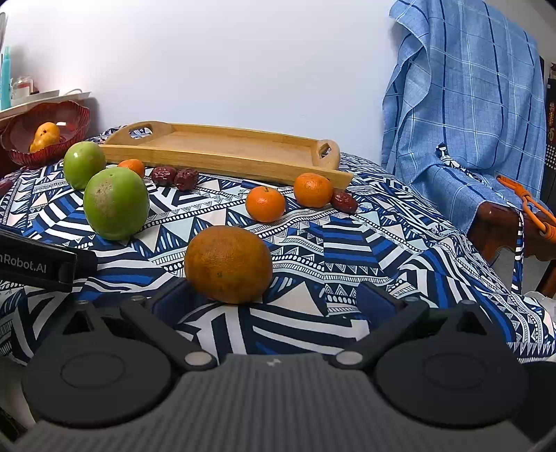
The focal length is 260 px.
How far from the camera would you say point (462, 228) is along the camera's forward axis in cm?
37.8

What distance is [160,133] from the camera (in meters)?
0.470

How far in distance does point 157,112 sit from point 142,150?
1.581 feet

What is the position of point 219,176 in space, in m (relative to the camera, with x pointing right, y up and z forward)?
(-0.067, 0.055, 0.307)

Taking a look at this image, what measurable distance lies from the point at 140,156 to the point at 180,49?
0.509 m

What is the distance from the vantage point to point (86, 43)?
535mm

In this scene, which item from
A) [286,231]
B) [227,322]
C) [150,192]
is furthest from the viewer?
[150,192]

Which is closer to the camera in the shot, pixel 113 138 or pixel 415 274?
pixel 415 274

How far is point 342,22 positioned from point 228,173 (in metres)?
0.617

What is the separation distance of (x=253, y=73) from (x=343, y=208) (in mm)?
559

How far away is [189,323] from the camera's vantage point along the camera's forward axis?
0.114 m

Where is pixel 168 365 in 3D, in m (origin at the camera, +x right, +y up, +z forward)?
(-0.025, -0.034, 0.051)

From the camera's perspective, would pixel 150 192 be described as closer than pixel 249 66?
Yes

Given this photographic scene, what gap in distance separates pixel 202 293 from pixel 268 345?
0.046 metres

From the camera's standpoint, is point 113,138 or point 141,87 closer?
point 113,138

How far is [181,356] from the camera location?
0.057 m

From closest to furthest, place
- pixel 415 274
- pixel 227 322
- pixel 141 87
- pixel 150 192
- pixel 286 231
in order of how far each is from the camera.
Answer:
pixel 227 322 → pixel 415 274 → pixel 286 231 → pixel 150 192 → pixel 141 87

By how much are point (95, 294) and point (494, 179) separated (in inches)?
32.55

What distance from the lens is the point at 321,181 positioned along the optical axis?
255mm

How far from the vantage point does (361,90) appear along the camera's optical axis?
0.654m

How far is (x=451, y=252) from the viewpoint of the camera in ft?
0.677

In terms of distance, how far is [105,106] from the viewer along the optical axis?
65.3cm

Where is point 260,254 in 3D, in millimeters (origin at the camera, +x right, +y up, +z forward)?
(-8, -17, 136)
